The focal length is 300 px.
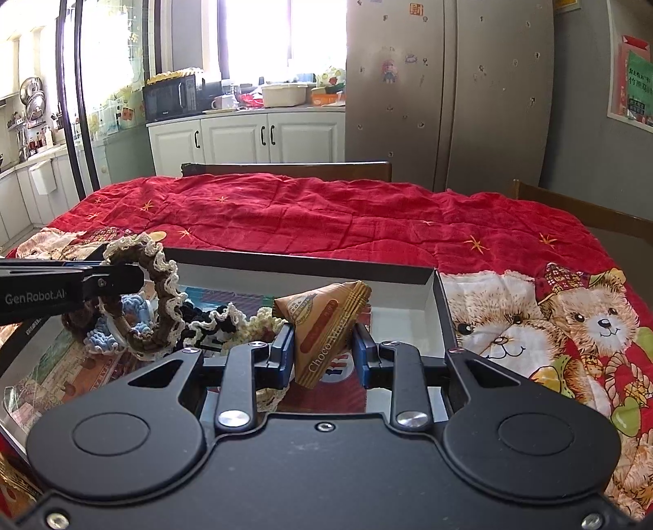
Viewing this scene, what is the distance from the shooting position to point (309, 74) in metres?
1.694

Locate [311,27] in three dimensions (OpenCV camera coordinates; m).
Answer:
(-0.087, -1.531, 1.606)

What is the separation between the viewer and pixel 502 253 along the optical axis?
29.5 centimetres

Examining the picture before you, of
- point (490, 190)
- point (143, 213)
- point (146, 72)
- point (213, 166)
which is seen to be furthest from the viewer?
point (146, 72)

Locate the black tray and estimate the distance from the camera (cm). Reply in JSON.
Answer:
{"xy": [310, 263], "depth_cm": 23.2}

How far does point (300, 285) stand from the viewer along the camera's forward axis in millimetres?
236

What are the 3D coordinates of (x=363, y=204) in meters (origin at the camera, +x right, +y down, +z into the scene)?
(0.053, -0.069, 0.403)

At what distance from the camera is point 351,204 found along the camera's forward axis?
408mm

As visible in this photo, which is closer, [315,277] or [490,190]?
[315,277]

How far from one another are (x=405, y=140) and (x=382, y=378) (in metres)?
1.231

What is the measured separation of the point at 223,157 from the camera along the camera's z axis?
172.5 centimetres

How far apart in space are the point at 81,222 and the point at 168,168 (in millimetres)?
1660

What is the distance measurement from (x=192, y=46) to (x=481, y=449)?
2.489 metres

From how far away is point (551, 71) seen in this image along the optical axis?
2.762 feet

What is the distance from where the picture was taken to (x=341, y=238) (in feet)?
1.094

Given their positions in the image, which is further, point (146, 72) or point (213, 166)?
point (146, 72)

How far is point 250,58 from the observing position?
1.785m

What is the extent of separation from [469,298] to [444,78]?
3.662ft
